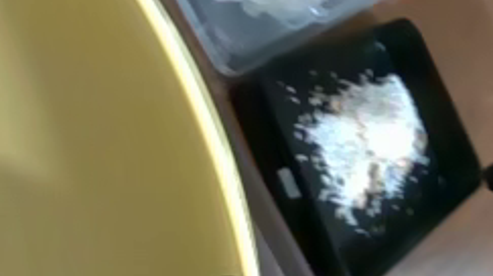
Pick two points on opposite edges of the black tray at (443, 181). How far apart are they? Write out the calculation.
True span ≈ 19.6 cm
Edges: (315, 47), (408, 250)
Apparent span = √((408 − 315)² + (250 − 47)²) = 223 px
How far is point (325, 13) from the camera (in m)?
0.593
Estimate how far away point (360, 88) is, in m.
0.639
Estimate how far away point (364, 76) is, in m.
0.650
